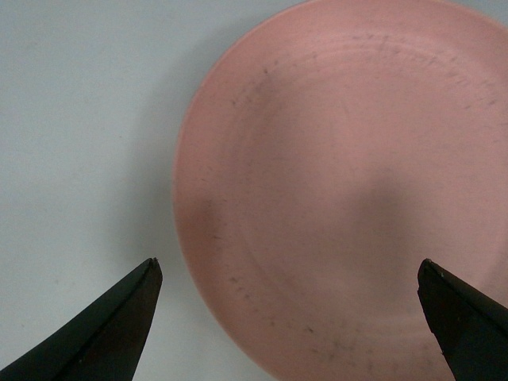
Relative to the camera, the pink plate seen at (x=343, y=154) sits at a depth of 19 cm.
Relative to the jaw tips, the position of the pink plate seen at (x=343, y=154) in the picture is higher.
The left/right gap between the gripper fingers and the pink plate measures 5 cm right.
